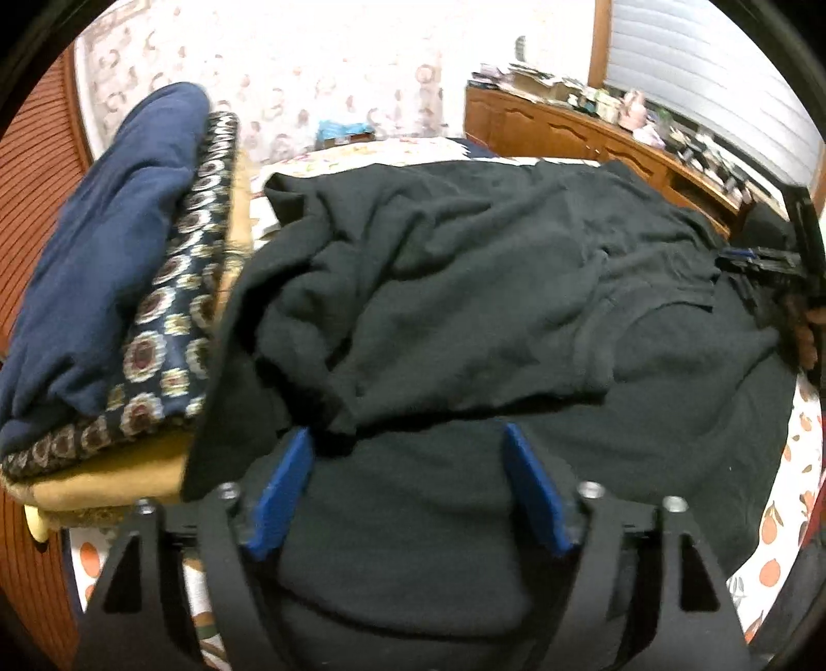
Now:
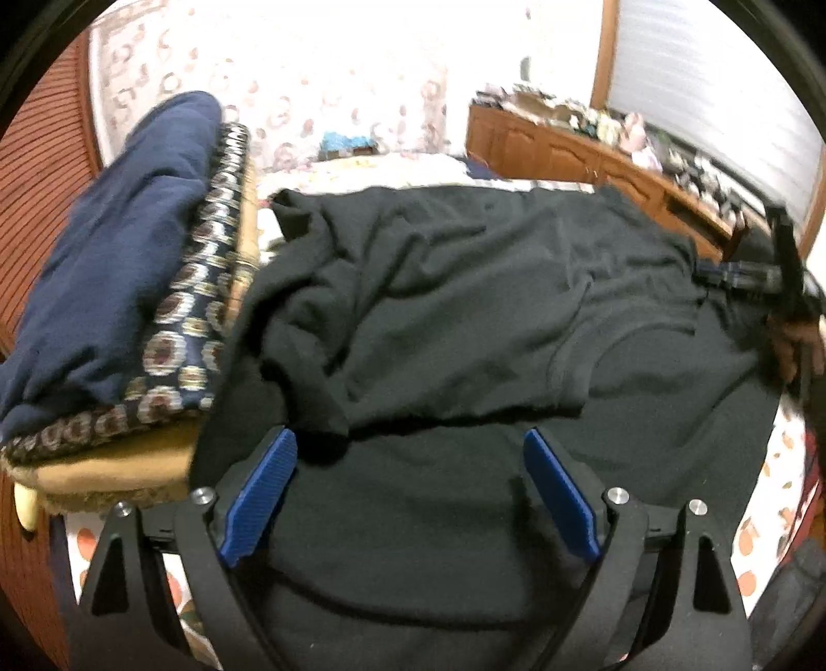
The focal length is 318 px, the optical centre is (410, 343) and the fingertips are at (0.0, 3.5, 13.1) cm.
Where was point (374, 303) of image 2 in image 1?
[377, 287]
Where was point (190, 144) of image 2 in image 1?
[175, 133]
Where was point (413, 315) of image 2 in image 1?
[420, 298]
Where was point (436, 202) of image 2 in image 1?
[438, 179]
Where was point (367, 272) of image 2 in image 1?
[368, 254]
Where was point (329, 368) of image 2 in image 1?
[331, 360]
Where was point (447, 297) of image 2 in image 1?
[456, 278]
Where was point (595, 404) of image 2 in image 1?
[618, 389]
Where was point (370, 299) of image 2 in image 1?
[373, 283]
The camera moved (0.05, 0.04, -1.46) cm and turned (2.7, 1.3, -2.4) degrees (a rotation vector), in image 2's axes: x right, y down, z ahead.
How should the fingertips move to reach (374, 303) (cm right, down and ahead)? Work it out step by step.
Match in image 1: (377, 287)
Lens distortion: small
With the camera's turn undone = (377, 287) rotated by (-2.7, -1.3, 2.4) degrees = (372, 301)
Shift in x = 372 - 374 = -2 px, too small to triangulate
Depth by eye ≈ 17.4 cm
Right of the camera = (x - centre x) * depth / focal length = (374 - 410) * 17.4 / 318 = -2.0 cm
Down from the camera = (y - centre y) * depth / focal length = (303 - 343) * 17.4 / 318 = -2.2 cm
Offset = (right, down, depth) - fingertips = (-2.0, -2.2, 17.4) - (0.0, 3.5, 13.1) = (-2.0, -5.7, 4.3) cm
If I closed now, would that point be between the fingertips? no
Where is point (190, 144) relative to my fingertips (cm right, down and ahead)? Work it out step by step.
Match in image 1: (175, 133)
Lens distortion: too large to triangulate
Depth by eye ≈ 14.7 cm
Right of the camera ≈ -15.2 cm
Down from the camera ≈ -13.8 cm
Offset = (right, down, depth) - fingertips = (-15.2, -13.8, 14.7) - (0.0, 3.5, 13.1) = (-15.2, -17.3, 1.6) cm
If I closed now, would that point be between the fingertips? no
